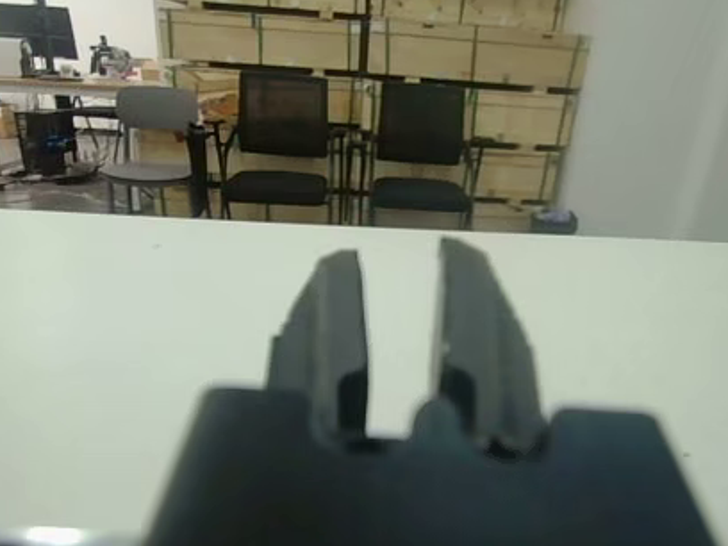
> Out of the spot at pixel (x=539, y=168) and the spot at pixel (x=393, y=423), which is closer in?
The spot at pixel (x=393, y=423).
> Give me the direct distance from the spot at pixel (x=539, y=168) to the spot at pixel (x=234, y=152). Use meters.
Around 1.63m.
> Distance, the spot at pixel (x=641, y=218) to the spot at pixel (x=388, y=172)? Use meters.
Around 1.26m.
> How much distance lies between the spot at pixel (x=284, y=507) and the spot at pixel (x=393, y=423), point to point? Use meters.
Around 0.25m.
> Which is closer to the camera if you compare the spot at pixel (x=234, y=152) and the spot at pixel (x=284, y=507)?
The spot at pixel (x=284, y=507).
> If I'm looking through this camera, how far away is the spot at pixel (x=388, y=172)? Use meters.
Around 2.76m.
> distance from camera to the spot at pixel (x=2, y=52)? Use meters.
Around 2.61m.
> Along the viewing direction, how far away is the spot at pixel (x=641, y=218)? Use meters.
Around 2.46m.
